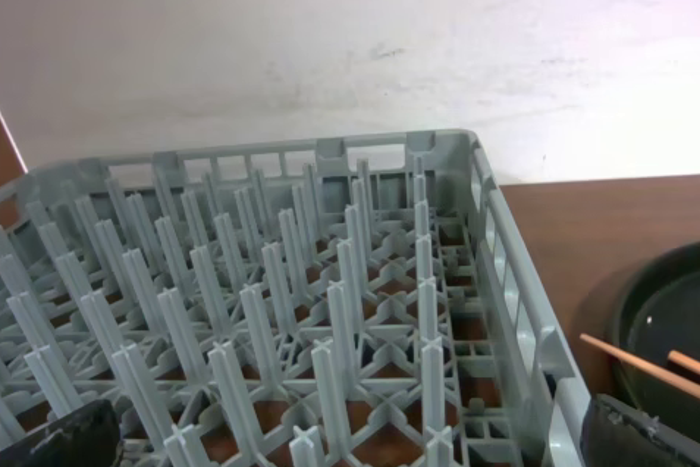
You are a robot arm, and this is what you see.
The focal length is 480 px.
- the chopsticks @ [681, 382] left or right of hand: Right
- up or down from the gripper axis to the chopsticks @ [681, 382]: Down
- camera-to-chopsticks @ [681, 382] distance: 0.276 m
